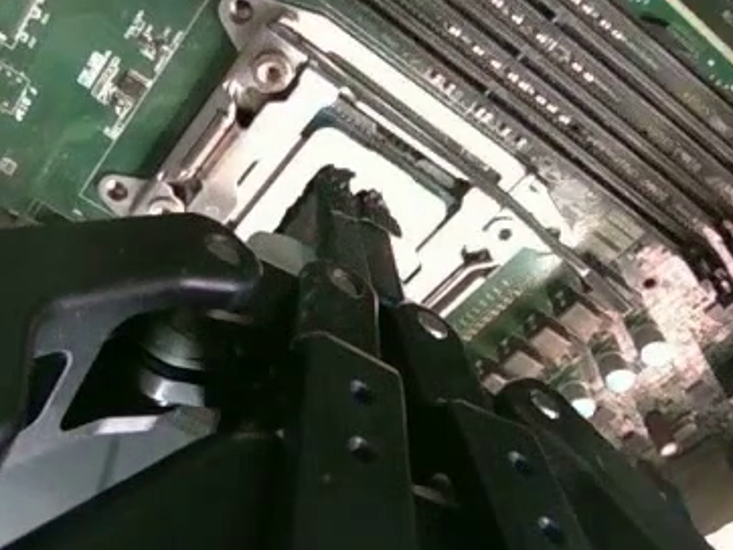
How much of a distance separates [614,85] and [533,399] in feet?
0.30

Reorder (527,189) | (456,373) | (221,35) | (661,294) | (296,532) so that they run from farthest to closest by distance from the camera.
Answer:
(661,294)
(527,189)
(221,35)
(456,373)
(296,532)

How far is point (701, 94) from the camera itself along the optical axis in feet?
0.61

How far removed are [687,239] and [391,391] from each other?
13.4 centimetres

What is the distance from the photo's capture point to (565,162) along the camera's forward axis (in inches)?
7.60

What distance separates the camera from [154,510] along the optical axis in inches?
2.79

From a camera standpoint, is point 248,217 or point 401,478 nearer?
point 401,478

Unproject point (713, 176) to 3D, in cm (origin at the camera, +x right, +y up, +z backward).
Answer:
(8.2, 2.3, -19.9)

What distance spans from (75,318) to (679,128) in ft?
0.49

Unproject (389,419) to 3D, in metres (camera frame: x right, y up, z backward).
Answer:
(0.002, -0.016, -0.090)

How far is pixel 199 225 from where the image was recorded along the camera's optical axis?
4.40 inches

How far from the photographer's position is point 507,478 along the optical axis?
0.09m

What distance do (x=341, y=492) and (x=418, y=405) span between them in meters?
0.03

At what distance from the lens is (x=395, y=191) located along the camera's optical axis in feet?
0.63

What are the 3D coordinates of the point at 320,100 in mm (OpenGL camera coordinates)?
(-10, 39, -177)

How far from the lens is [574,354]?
23.1cm

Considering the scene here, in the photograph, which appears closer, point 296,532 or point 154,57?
point 296,532

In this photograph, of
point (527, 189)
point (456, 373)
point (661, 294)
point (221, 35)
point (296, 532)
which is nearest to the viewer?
point (296, 532)

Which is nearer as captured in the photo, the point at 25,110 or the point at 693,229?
the point at 25,110

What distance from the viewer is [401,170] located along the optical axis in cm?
18.8

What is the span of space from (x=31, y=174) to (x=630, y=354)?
0.17 meters

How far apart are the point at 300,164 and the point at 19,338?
0.12 meters

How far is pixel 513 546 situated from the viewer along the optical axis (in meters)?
0.08
